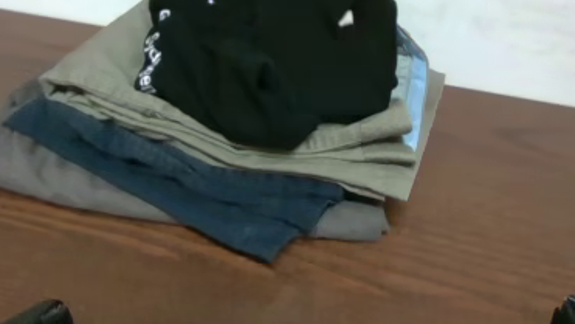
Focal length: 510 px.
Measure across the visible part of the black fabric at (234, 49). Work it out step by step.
Physical size ~ 19.3 cm
Opposite edges: (144, 46), (395, 55)
Size in the image = sqrt((395 - 144)**2 + (55 - 46)**2) = 251 px
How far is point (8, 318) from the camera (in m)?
0.266
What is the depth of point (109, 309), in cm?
28.0
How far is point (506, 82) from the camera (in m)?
0.600
